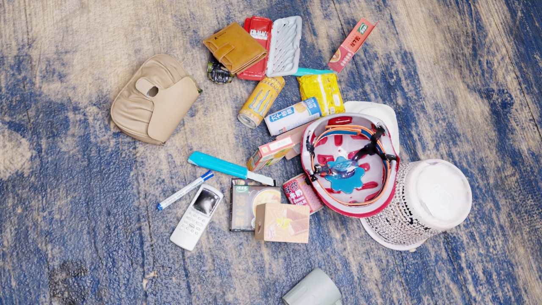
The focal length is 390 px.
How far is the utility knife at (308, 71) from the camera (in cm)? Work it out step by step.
Edges: (295, 72), (333, 72)
Actual size across the view ≈ 10.1 cm
Size in pixels = 333 − 295 = 38 px
Depth = focal length × actual size ÷ size in pixels = 390 × 10.1 ÷ 38 = 103.7 cm
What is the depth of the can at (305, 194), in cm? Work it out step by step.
Edges: (291, 178), (312, 214)
Actual size across the view ≈ 9.8 cm
Size in pixels = √((312 − 291)² + (214 − 178)²) = 42 px
Depth = focal length × actual size ÷ size in pixels = 390 × 9.8 ÷ 42 = 91.0 cm
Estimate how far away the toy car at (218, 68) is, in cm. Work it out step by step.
Edges: (208, 59), (231, 81)
Actual size across the view ≈ 8.1 cm
Size in pixels = √((231 − 208)² + (81 − 59)²) = 32 px
Depth = focal length × actual size ÷ size in pixels = 390 × 8.1 ÷ 32 = 98.7 cm
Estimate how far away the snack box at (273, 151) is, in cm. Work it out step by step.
Edges: (246, 163), (294, 143)
Actual size across the view ≈ 11.8 cm
Size in pixels = √((294 − 246)² + (163 − 143)²) = 52 px
Depth = focal length × actual size ÷ size in pixels = 390 × 11.8 ÷ 52 = 88.5 cm
